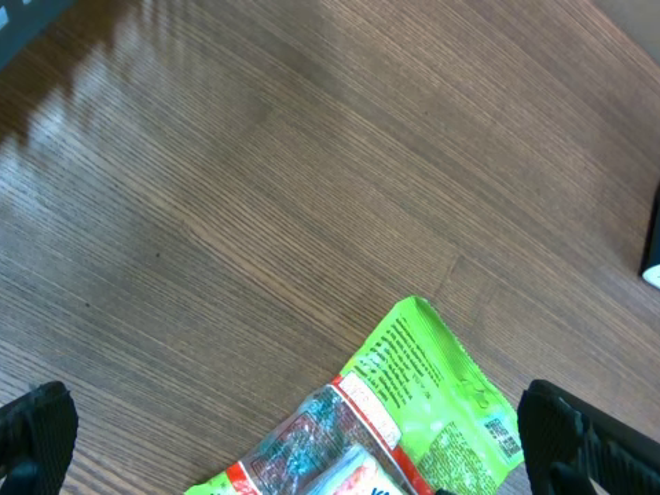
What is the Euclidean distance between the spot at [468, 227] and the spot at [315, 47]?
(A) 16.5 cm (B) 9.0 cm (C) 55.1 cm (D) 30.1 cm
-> A
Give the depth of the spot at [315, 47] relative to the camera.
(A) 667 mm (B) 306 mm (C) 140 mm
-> B
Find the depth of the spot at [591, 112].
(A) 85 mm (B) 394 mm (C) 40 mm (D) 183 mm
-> B
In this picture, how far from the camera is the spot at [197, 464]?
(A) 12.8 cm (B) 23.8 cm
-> B
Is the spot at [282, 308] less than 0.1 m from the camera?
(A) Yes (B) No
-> B
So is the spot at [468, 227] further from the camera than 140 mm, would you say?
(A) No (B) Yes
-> B
